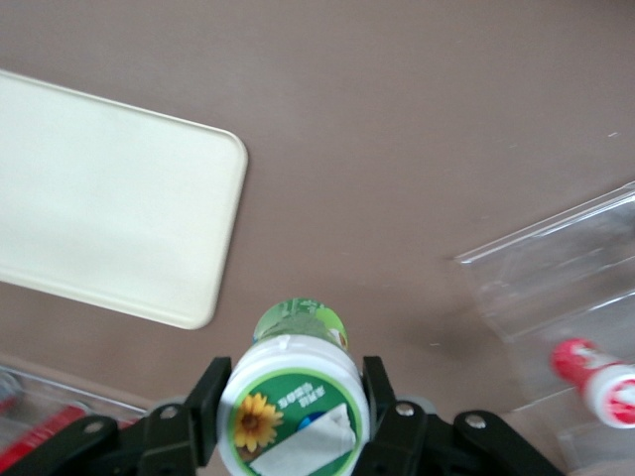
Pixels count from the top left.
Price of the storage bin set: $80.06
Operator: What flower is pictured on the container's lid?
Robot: A yellow sunflower-like flower is pictured on it.
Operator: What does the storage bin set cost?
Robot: $80.06
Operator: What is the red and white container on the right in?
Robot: A clear plastic bin
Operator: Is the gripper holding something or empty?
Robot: Holding something
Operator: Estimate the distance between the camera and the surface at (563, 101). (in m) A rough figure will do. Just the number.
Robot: 0.47
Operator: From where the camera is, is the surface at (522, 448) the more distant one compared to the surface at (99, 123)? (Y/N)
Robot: N
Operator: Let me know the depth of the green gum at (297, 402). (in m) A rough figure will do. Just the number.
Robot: 0.13
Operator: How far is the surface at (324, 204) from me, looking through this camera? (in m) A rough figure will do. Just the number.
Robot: 0.50
